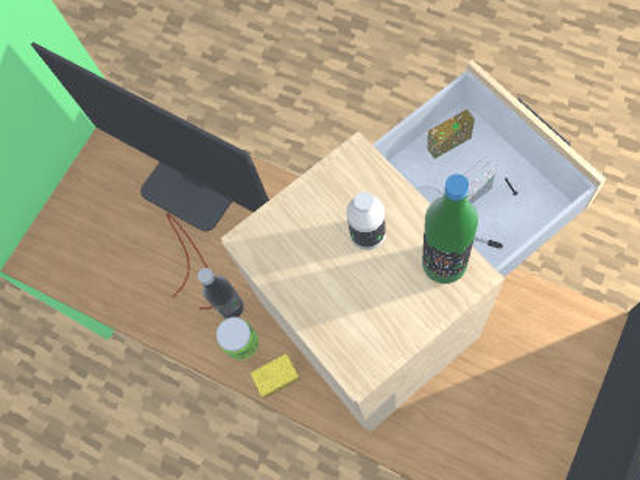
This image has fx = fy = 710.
> How far from the camera would you say point x=3, y=315 is in m?
Around 2.45m.
> Give an estimate of the distance between the bottle at x=366, y=222 and point x=382, y=309. Use m.
Best guess: 0.16m.
> Give the depth of the box at x=480, y=178 relative to the camera. Use m.
Its depth is about 1.28m.
> Point x=449, y=320 or the sponge at x=274, y=376, farther from camera?
The sponge at x=274, y=376 is farther.
> Judge whether the bottle at x=366, y=222 lies more than 0.9m away from the camera.
yes
> Report the depth difference of point x=229, y=133 with respect to point x=399, y=377. Use m.
Close to 1.40m.
> Estimate the camera's range to point x=175, y=208. Use m.
1.74m or so.
